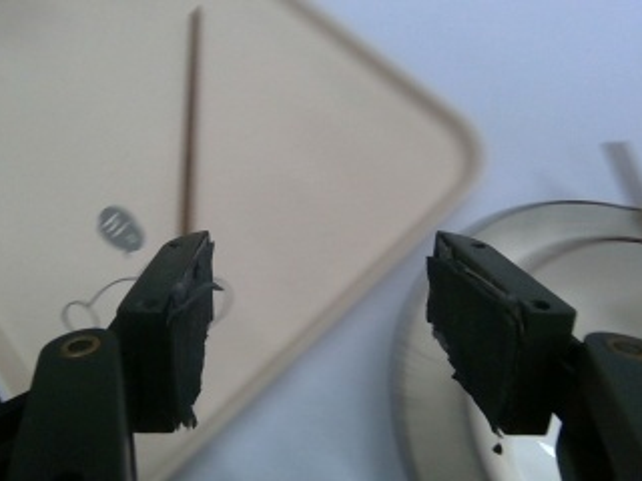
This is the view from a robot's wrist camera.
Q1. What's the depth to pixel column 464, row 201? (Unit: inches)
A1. I'd estimate 9.7 inches.

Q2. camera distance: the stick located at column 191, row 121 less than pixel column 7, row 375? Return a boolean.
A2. false

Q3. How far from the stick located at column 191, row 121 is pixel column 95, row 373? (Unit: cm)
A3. Around 22.2 centimeters.

